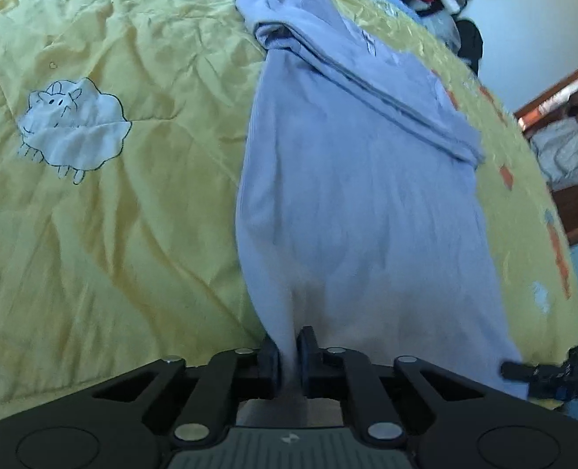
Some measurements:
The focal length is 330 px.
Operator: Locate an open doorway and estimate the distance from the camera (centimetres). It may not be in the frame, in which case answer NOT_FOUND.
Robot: NOT_FOUND
Operator: Tell me how far into the scene the yellow quilt near (95, 228) sits, measured from the camera. [centimetres] Round it. It may not be in the frame, in which case answer NOT_FOUND.
Robot: The distance between the lens and the yellow quilt near (95, 228) is 13 cm.
Operator: Does the gap between the lens and the surface at (16, 360) exceed 5.9 cm?
Robot: Yes.
Operator: Are the camera and the surface at (221, 384) less than 3 cm apart?
Robot: No.
